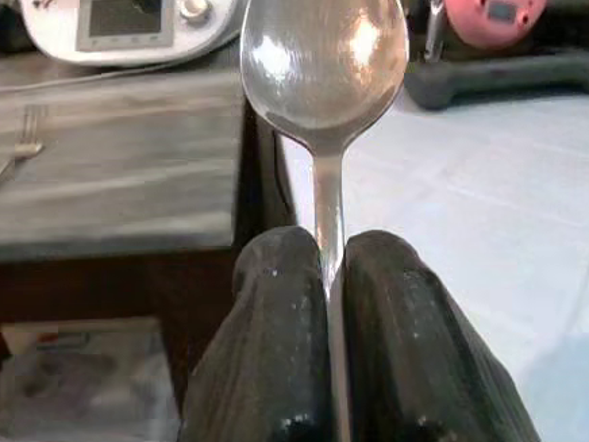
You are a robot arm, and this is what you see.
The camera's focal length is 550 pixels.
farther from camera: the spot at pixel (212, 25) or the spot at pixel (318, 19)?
the spot at pixel (212, 25)
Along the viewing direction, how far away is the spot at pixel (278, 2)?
around 12.8 centimeters
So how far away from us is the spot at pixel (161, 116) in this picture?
around 52.4 centimeters
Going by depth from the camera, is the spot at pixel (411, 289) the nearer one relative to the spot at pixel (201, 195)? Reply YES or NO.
YES
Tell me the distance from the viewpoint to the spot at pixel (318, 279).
around 8.3 centimeters
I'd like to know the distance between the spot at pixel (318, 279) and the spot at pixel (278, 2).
around 7.5 centimeters
